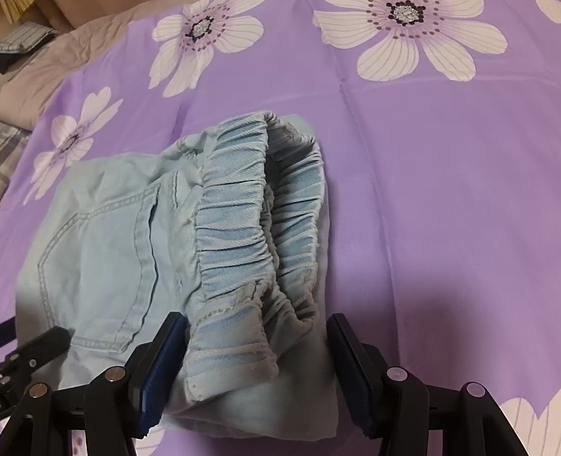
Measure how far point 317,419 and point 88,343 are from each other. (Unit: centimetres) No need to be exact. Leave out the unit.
13
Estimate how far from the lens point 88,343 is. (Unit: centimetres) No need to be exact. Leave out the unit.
13
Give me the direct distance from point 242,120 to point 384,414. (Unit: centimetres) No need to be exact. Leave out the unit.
12
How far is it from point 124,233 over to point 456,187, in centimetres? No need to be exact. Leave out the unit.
20
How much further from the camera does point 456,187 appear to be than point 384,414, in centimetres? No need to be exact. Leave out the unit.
9
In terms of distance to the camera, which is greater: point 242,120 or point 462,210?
point 462,210
